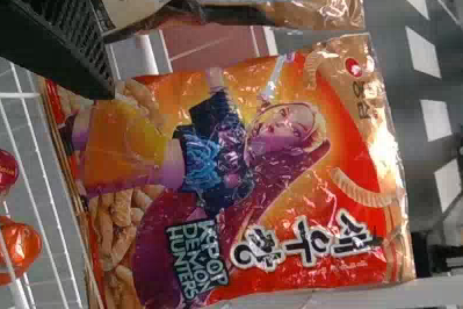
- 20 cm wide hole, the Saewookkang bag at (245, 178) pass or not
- yep
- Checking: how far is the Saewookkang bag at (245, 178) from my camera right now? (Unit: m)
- 0.278 m
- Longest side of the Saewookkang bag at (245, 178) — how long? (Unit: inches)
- 8.1 in
